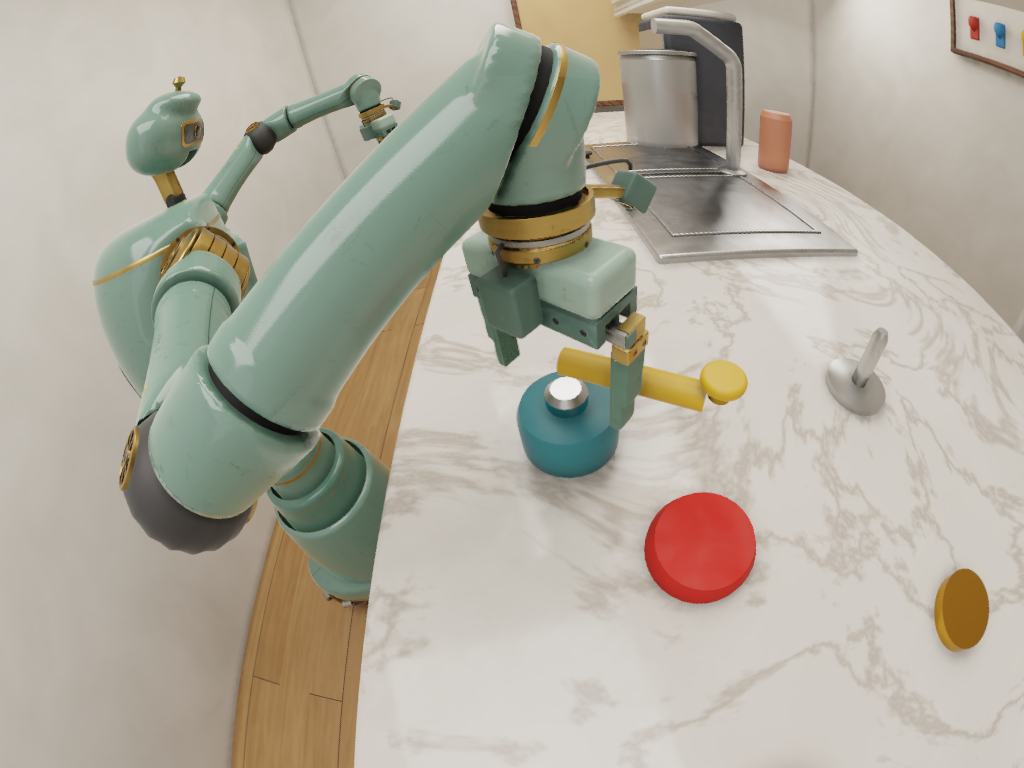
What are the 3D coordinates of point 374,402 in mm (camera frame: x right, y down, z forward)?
(-683, 92, 1869)

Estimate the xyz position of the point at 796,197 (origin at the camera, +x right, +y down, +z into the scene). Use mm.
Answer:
(760, -498, 772)

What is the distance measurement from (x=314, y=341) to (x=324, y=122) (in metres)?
2.896

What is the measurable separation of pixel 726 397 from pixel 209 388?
0.292 m

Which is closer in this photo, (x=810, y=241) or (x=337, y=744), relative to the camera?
(x=810, y=241)

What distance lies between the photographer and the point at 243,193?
1379 mm

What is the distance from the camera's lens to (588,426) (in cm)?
33.8

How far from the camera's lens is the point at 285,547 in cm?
135.0

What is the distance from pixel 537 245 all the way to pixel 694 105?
4.501 ft

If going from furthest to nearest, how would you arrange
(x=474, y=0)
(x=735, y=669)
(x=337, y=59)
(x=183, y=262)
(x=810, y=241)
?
(x=337, y=59) > (x=474, y=0) > (x=810, y=241) > (x=183, y=262) > (x=735, y=669)

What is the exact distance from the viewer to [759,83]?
71.09 inches

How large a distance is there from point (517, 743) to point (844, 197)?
1393 millimetres

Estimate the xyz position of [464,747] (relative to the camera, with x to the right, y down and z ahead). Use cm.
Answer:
(-3.6, 27.4, 20.4)

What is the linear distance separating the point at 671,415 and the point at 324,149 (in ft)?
9.014

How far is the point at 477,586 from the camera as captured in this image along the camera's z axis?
303 mm

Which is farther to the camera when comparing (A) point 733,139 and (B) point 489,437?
(A) point 733,139

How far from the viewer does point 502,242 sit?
0.208 metres

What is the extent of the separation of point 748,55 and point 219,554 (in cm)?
401.3

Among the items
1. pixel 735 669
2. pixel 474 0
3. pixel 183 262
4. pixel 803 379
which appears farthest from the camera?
pixel 474 0

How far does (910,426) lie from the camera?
297 millimetres

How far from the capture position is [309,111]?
698 mm

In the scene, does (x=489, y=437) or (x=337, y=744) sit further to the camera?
(x=337, y=744)

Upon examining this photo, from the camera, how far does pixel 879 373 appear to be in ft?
1.181
